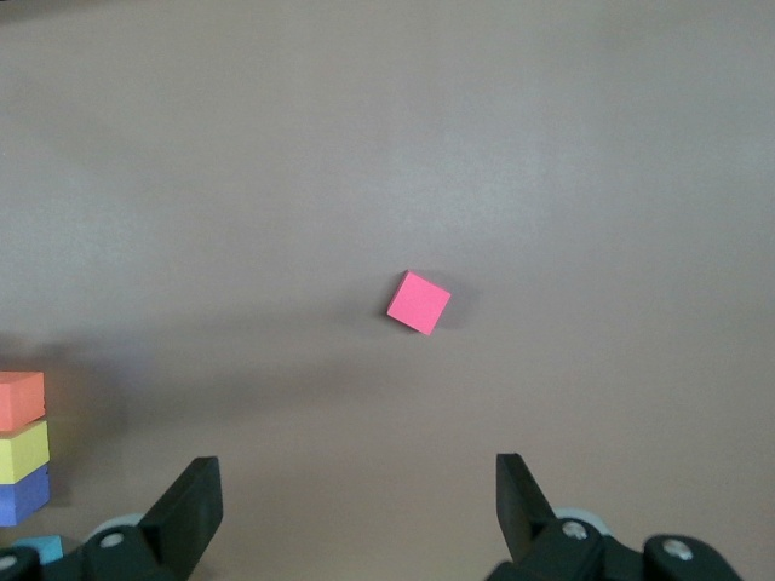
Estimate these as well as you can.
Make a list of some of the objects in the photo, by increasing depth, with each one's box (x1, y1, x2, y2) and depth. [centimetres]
- pink cube: [388, 271, 450, 335]; 58.3 cm
- orange block: [0, 372, 45, 431]; 61.0 cm

